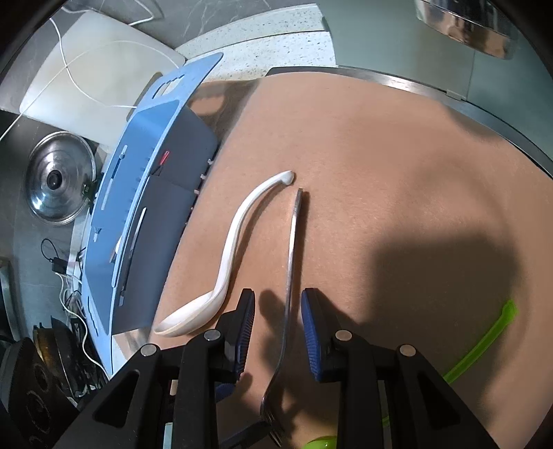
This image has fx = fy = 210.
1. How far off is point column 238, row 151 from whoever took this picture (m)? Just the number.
0.178
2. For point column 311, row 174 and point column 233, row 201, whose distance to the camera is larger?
point column 233, row 201
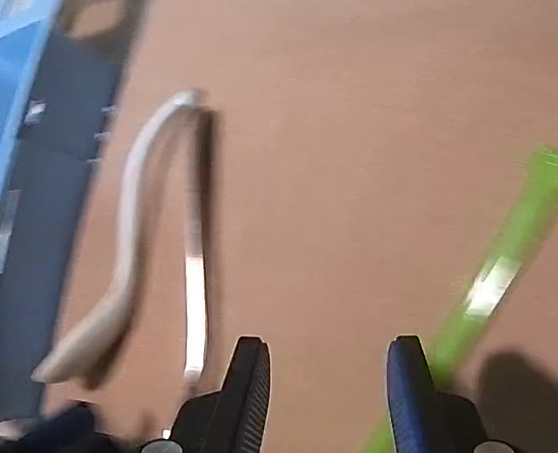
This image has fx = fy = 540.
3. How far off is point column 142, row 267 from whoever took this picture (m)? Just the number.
0.257
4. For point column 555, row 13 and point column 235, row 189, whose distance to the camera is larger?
point column 235, row 189
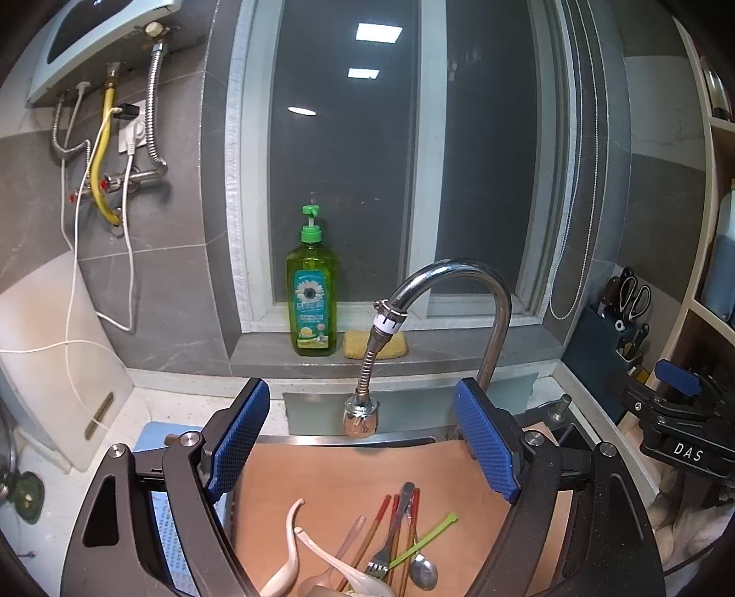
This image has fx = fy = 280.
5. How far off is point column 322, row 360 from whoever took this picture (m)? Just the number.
0.551
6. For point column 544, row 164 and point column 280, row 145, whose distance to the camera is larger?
point column 544, row 164
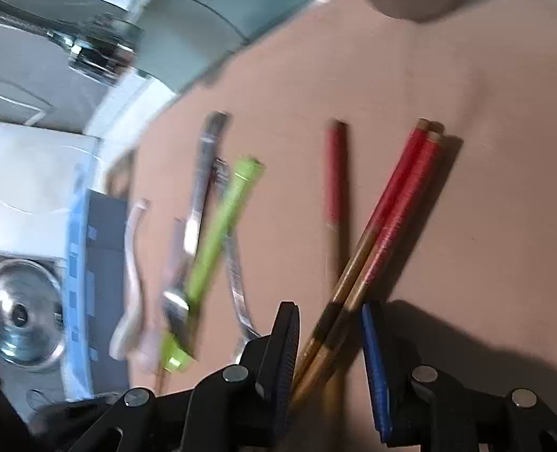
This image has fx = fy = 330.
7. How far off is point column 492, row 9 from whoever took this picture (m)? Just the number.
0.098
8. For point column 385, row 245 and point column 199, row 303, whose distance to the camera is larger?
point column 199, row 303
